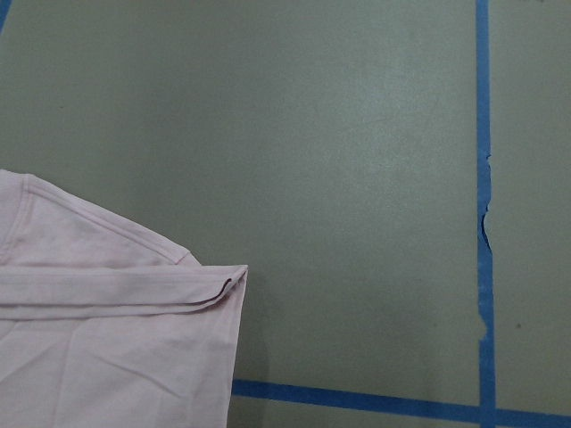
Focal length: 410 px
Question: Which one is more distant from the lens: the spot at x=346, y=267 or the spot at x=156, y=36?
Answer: spot at x=156, y=36

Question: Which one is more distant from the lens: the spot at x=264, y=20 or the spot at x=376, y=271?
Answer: spot at x=264, y=20

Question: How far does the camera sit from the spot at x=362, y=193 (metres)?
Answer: 0.30

